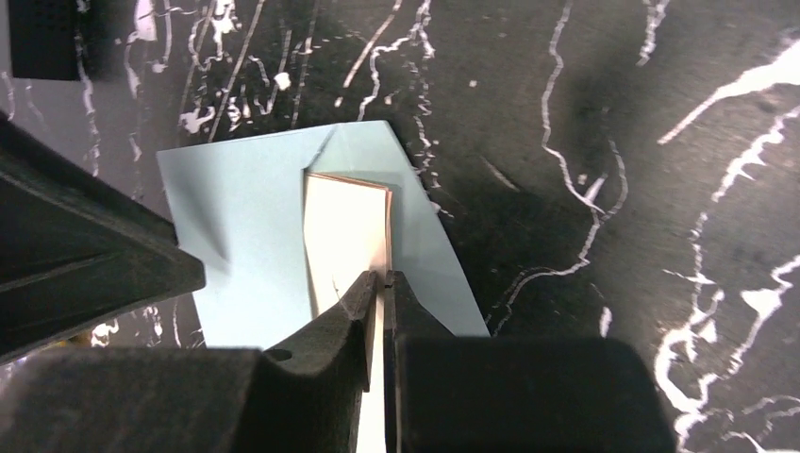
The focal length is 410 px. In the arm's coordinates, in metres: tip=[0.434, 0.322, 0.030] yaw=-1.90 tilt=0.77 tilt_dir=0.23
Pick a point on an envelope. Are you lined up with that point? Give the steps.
Envelope: at (231, 179)
Spot straight below the gripper: (390, 271)
Offset right in the picture ≈ -0.076 m
Offset up in the picture ≈ 0.031 m
Picture right, in the arm's axes = (cos(yaw), sin(yaw)) = (cos(-1.90), sin(-1.90)) = (-0.323, -0.946)
Picture up, in the arm's axes = (-sin(yaw), cos(yaw)) = (0.946, -0.323)
Move = offset right * picture right + offset up * picture up = -0.076 * (-0.323, -0.946) + 0.031 * (0.946, -0.323) = (0.054, 0.062) m
Goal = tip + move = (0.434, 0.322) + (0.054, 0.062) = (0.488, 0.384) m
Length of the move = sqrt(0.054^2 + 0.062^2) = 0.082 m
Lined up (within 0.02 m)? 0.082 >= 0.02, so no
